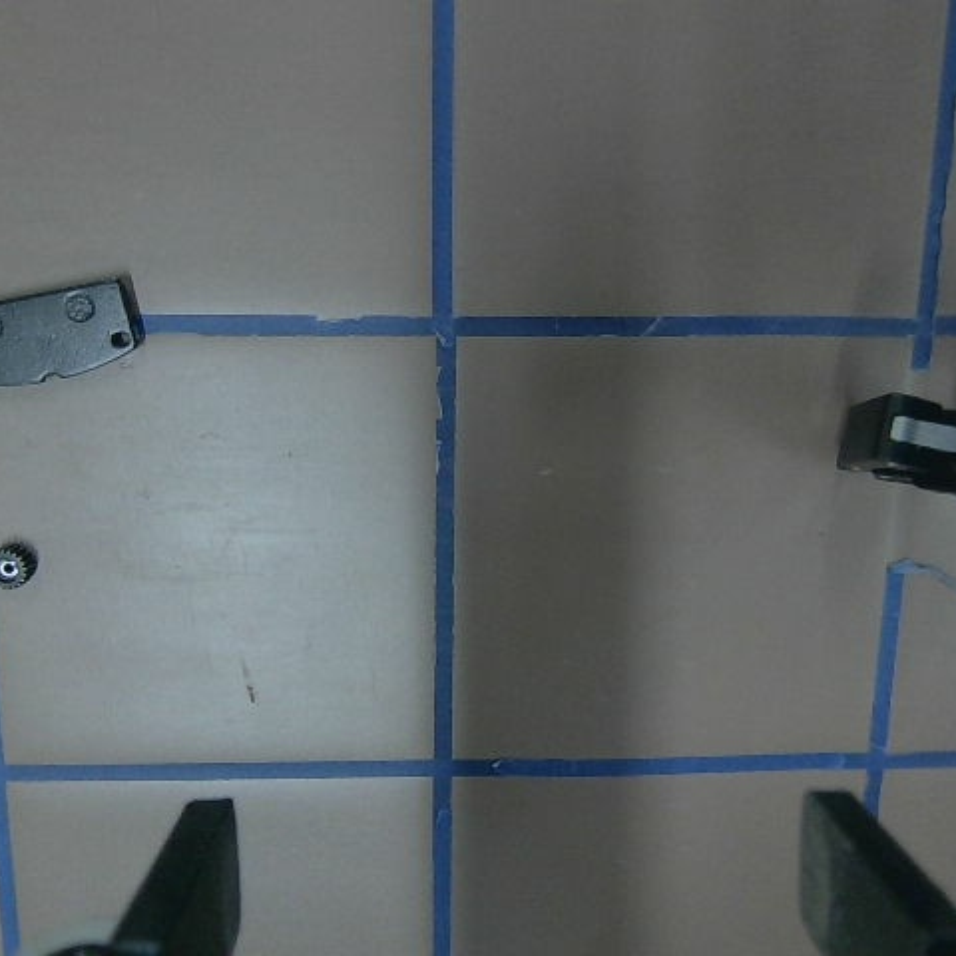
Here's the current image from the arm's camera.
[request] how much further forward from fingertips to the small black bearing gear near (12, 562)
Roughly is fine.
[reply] 12 inches.
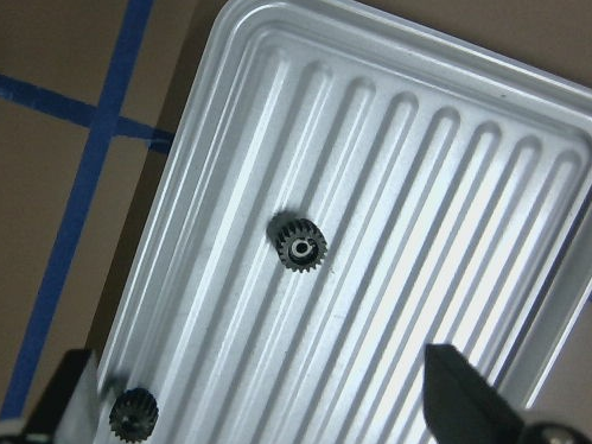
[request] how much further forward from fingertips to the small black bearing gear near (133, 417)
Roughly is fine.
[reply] 3 inches.
